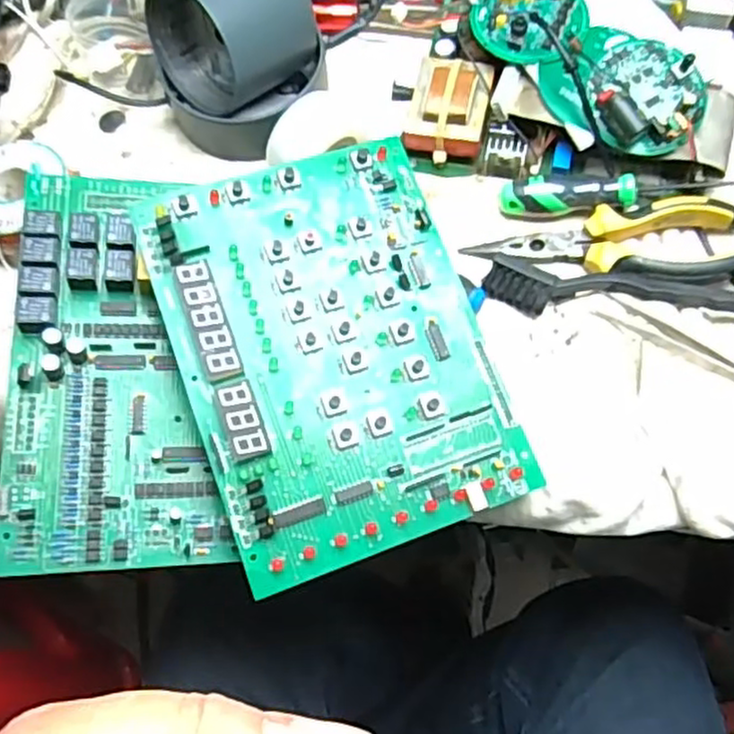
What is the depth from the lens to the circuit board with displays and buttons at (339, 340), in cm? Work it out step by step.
Opposite edges: (254, 171), (403, 545)
Real size across the view: about 21.2 cm
Apparent size = sqrt((403 - 254)^2 + (545 - 171)^2) = 403 px
Focal length: about 710 px
Distance = focal length * real size / apparent size = 710 * 21.2 / 403 = 37.3 cm
